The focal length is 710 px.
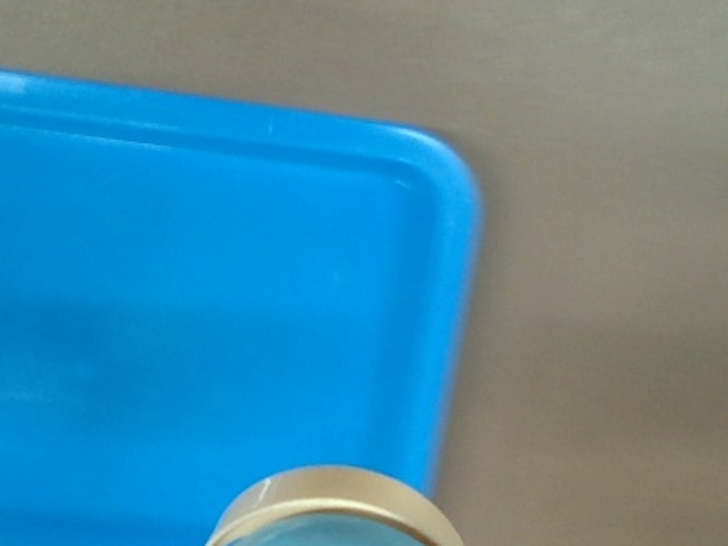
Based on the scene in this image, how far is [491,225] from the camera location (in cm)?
31.9

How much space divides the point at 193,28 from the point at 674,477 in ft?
1.05

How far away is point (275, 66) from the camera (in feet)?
0.98

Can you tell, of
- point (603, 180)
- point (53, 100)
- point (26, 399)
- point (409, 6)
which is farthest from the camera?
point (26, 399)

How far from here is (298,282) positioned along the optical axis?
321 millimetres

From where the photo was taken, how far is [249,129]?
27.2 centimetres

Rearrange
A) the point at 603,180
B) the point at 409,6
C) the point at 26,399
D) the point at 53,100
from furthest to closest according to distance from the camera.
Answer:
1. the point at 26,399
2. the point at 603,180
3. the point at 409,6
4. the point at 53,100

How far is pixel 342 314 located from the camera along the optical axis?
326 millimetres

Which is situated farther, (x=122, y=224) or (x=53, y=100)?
(x=122, y=224)

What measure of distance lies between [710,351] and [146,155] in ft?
0.92

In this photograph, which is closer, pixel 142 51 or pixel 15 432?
pixel 142 51

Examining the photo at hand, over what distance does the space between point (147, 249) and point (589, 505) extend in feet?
0.85

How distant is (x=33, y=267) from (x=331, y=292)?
0.435 feet

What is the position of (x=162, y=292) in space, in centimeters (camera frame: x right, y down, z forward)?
(-9.1, 0.9, 32.1)

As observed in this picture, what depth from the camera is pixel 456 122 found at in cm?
30.6

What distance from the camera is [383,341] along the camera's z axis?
0.33 metres

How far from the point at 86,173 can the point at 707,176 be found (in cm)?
27.3

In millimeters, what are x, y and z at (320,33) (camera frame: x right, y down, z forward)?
(-18, -97, 294)

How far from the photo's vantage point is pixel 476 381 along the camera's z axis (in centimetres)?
34.1

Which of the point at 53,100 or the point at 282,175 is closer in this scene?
the point at 53,100

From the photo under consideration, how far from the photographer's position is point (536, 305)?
331 mm

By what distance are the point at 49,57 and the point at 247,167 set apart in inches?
3.52

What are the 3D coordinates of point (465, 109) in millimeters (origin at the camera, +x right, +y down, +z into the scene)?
(43, -69, 304)
